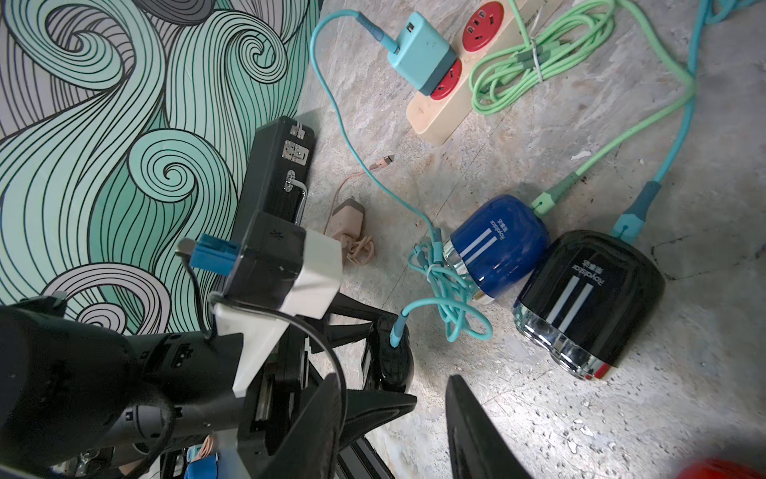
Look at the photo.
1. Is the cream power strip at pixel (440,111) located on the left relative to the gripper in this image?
No.
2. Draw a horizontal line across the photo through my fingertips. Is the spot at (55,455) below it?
Yes.
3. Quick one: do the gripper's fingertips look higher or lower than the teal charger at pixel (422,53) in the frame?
Lower.
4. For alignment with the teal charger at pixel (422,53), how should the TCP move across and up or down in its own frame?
24 mm to the right, then 115 mm up.
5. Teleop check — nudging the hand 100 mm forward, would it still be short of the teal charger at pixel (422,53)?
Yes.
